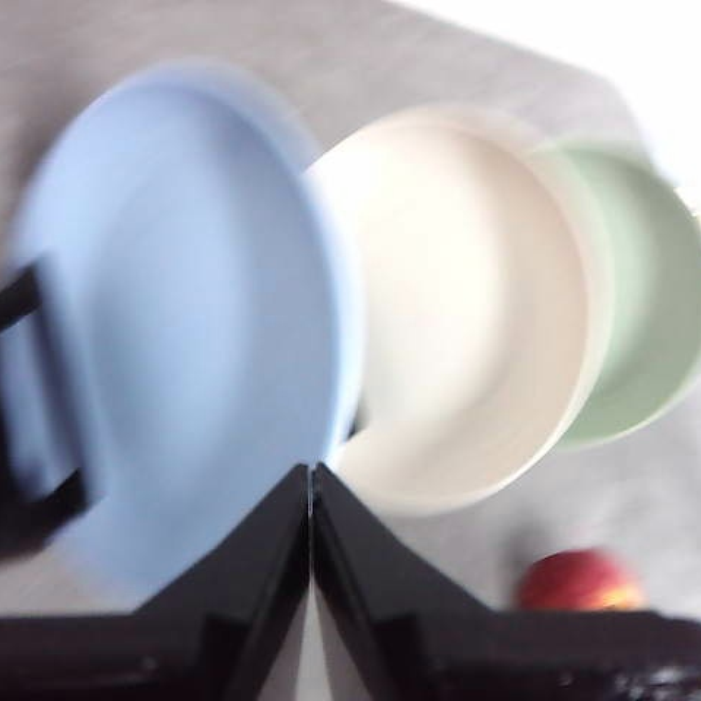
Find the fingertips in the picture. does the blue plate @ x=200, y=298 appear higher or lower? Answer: Higher.
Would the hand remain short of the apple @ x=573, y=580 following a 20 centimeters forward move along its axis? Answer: Yes.
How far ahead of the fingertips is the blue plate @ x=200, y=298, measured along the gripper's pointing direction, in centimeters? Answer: 15.4 centimeters.
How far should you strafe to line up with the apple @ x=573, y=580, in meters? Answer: Right 0.172 meters.
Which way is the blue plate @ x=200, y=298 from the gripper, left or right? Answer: Left.
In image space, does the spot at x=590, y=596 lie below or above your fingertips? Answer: Below.
